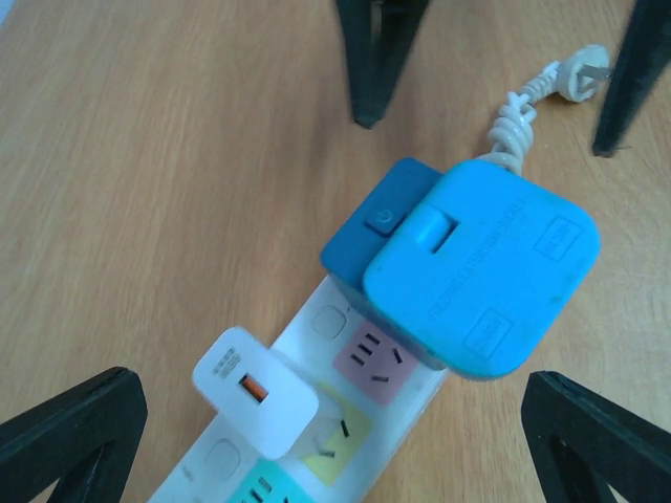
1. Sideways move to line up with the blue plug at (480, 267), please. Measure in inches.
right by 1.8in
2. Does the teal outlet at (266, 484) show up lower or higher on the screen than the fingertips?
lower
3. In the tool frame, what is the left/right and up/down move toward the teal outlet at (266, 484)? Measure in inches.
left by 1.2in, down by 4.2in
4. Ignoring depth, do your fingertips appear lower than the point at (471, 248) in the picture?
yes
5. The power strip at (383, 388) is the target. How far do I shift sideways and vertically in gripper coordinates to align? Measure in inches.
right by 0.9in, down by 2.8in
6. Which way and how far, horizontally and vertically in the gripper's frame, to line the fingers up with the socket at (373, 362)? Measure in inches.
right by 0.7in, down by 2.5in
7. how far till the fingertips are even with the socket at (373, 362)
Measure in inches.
approx. 3.3in
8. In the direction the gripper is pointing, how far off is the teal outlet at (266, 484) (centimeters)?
approx. 4.9cm
